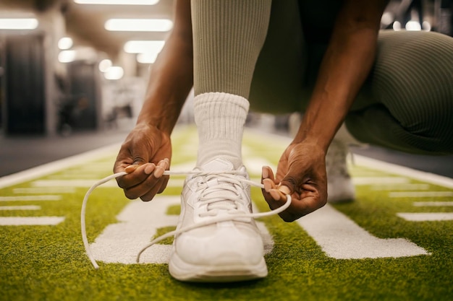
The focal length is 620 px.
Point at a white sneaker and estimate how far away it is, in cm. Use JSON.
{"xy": [221, 237], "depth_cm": 68.0}
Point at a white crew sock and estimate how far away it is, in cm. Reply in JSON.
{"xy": [220, 126], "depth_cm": 78.4}
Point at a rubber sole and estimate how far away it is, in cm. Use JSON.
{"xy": [215, 271], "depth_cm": 66.5}
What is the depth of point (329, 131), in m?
0.82
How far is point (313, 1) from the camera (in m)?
0.98
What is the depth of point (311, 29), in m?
1.05
